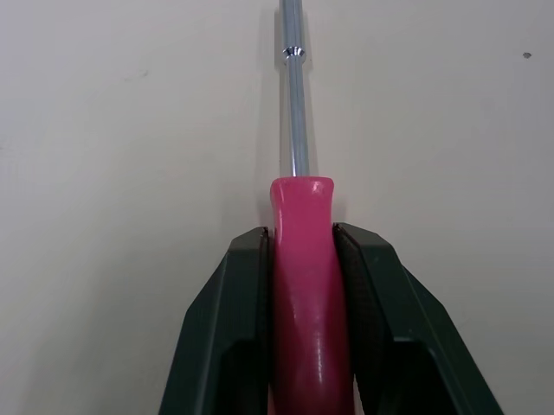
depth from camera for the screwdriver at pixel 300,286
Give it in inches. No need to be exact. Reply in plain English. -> The camera sees the screwdriver at pixel 300,286 at a depth of 3 inches.
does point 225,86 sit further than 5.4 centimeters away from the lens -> yes
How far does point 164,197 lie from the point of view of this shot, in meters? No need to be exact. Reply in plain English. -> The camera is separated from point 164,197 by 0.12 meters.
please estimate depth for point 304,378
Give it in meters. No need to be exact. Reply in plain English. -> From the viewpoint of this photo, point 304,378 is 0.07 meters away.
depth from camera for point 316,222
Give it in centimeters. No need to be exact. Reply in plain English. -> Point 316,222 is at a depth of 9 centimeters.
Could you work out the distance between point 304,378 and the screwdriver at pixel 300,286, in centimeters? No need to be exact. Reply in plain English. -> The 3D distance between point 304,378 and the screwdriver at pixel 300,286 comes to 2 centimeters.
